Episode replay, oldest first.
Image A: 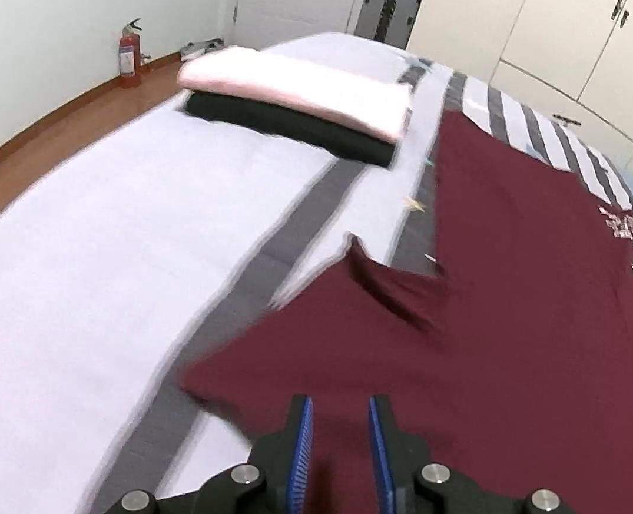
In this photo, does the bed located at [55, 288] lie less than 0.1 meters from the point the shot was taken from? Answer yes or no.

no

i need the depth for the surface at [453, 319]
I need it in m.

0.259

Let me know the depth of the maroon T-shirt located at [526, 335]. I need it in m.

0.263

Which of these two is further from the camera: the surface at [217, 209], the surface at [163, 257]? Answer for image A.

surface at [217, 209]

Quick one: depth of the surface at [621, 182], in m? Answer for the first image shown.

0.667

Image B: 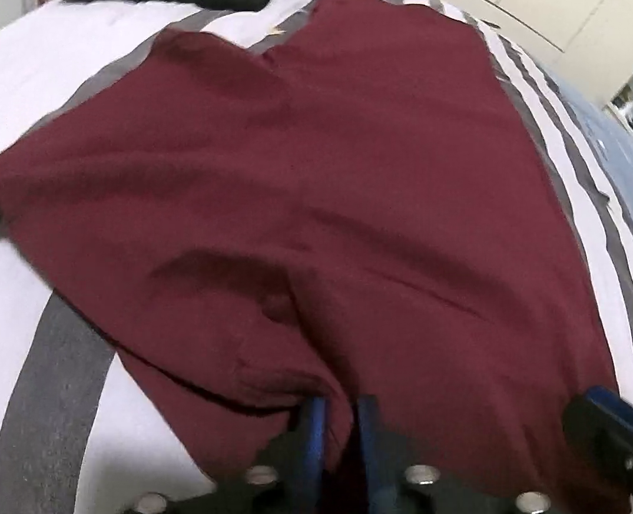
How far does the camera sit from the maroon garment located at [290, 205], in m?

0.168

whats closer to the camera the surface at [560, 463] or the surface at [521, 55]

surface at [560, 463]

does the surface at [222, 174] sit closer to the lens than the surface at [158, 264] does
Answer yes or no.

no

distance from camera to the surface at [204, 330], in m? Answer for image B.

0.134

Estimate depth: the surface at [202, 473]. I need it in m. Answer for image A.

0.166

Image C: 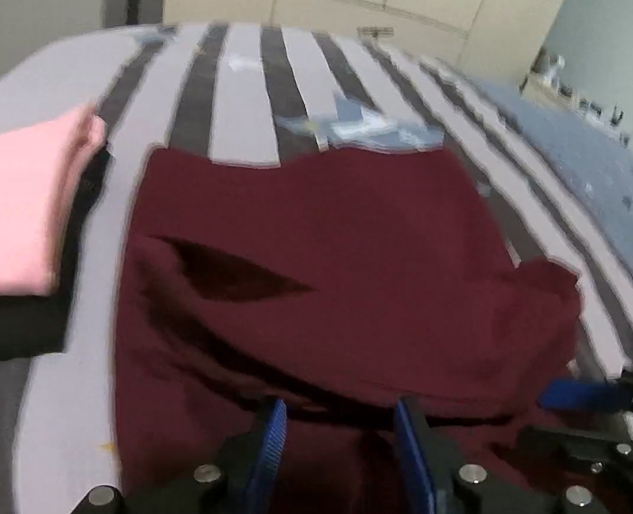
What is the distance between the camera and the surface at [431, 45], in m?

1.144

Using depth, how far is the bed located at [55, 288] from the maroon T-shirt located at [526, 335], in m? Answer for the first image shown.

0.387

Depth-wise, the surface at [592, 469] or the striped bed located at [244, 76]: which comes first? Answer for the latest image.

surface at [592, 469]

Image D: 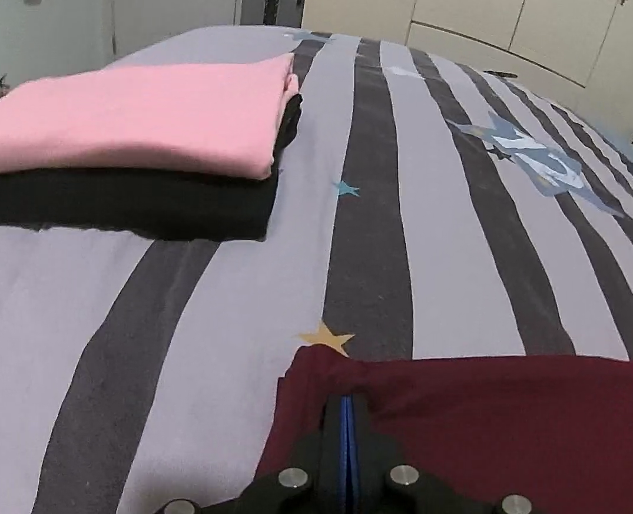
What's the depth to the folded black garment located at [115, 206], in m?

0.172

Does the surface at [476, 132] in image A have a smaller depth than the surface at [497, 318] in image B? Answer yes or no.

no

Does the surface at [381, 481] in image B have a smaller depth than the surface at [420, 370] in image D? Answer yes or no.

yes

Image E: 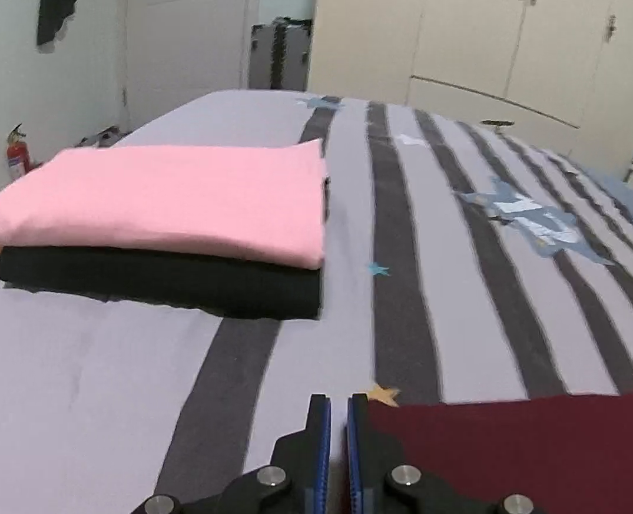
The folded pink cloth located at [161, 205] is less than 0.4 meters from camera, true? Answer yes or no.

yes

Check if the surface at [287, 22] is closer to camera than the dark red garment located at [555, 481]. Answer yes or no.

no

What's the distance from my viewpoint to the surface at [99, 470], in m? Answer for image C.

0.128

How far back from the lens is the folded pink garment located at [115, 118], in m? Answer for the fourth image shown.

0.177

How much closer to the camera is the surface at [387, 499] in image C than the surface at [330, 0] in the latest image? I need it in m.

0.958

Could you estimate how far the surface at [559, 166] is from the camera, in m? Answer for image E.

0.633

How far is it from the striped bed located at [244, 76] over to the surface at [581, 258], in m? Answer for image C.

0.584

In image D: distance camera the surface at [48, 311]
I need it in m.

0.137

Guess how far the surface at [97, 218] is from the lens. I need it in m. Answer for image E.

0.218

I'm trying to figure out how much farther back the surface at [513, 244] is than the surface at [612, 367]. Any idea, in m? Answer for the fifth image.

0.130

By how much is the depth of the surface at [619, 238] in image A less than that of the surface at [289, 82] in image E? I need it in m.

0.954

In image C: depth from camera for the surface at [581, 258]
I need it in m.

0.377

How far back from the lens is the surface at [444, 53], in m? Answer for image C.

1.166

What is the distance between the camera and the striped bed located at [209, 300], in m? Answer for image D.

0.152

